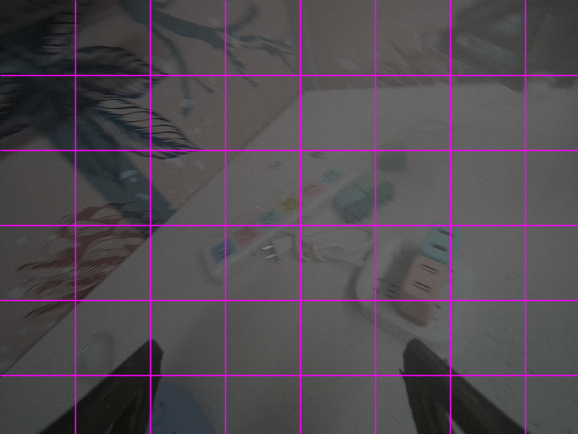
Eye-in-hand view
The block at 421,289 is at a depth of 20.8 centimetres.
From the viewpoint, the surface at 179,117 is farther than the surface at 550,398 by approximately 33.3 centimetres.
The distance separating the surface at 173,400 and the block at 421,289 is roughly 26.0 centimetres.
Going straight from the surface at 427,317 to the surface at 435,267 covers 4.0 centimetres.
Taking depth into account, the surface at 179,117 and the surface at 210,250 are 32.8 centimetres apart.
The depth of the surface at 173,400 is 24.8 centimetres.
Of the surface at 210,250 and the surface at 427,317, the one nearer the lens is the surface at 427,317.
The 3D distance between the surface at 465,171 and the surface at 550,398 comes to 27.6 centimetres.
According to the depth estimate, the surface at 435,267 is 21.8 centimetres from the camera.
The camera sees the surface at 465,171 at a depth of 38.3 centimetres.
